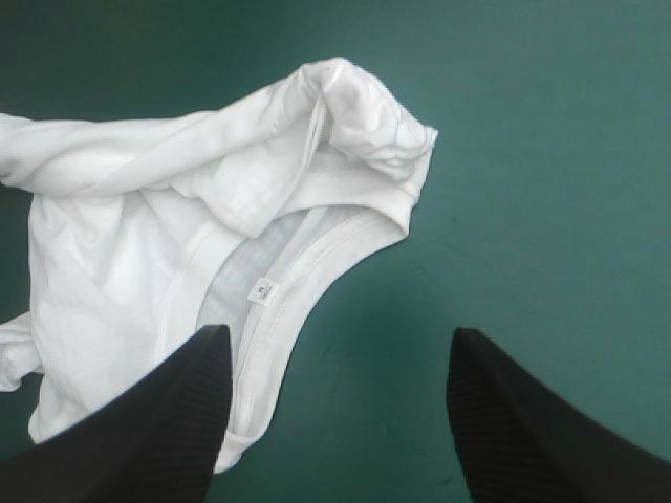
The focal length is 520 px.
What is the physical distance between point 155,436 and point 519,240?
0.28m

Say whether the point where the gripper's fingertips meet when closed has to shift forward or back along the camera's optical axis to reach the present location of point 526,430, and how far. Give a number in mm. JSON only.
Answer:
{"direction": "back", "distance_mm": 44}

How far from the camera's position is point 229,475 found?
0.31 m

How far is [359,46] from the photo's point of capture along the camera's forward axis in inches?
13.56

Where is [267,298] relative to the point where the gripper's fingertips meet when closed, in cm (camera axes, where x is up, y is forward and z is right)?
(-1.1, 19.3, -4.2)

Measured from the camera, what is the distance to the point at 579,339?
30.5 cm

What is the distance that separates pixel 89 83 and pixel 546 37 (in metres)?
0.30

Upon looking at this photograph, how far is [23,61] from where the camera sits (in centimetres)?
36.4

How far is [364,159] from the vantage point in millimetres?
293

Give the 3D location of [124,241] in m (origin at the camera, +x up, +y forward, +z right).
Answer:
(-0.009, 0.308, -0.124)

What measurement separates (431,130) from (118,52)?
220 mm

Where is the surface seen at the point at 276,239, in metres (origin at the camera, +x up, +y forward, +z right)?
(-0.008, 0.324, -0.036)

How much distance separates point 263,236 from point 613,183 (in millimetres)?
216

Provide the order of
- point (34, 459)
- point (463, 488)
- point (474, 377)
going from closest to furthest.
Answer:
point (34, 459)
point (474, 377)
point (463, 488)

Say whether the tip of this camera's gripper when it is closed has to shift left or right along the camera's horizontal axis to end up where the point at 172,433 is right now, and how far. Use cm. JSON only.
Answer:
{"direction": "left", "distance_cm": 2.7}

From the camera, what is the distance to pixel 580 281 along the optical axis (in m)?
0.31

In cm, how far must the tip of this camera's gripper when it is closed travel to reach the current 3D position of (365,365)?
19.9

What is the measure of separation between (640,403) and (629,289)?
6.5 centimetres

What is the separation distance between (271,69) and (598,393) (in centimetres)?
28.4

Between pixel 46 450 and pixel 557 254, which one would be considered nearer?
pixel 46 450

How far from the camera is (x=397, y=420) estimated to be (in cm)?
30.8

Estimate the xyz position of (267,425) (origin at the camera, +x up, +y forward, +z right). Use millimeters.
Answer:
(-119, 311, -40)

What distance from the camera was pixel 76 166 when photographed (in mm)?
311

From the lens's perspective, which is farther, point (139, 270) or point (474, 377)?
point (139, 270)

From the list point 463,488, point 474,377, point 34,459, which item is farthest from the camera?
point 463,488

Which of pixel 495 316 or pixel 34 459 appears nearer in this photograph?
pixel 34 459

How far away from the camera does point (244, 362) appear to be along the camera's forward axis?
1.019ft
